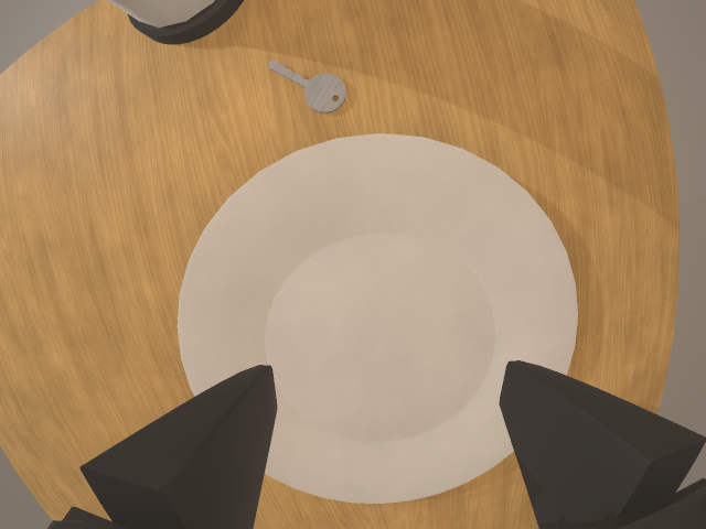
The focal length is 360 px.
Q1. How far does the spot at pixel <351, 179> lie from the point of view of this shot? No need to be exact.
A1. Close to 19 centimeters.

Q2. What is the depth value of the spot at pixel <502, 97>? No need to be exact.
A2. I'd say 19 centimeters.

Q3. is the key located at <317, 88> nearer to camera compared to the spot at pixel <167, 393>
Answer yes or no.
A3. Yes

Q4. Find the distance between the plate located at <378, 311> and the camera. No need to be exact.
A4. Maybe 22 centimeters.

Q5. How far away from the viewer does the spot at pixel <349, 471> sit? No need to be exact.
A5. 24 centimeters from the camera.

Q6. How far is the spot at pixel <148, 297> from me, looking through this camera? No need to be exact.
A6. Depth: 23 centimeters.

